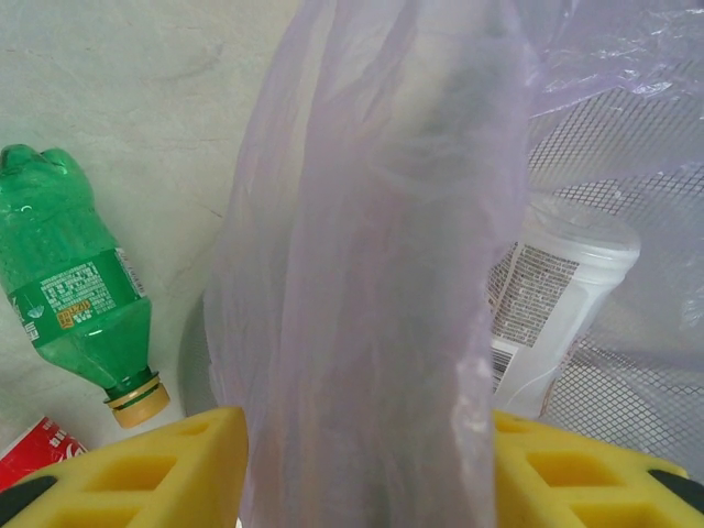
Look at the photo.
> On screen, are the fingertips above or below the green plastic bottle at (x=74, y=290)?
The fingertips appear below the green plastic bottle at (x=74, y=290) in the photo.
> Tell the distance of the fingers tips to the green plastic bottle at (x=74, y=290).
Close to 19.1 cm.
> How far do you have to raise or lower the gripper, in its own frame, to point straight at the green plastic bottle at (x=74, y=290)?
Move 3.6 cm down.
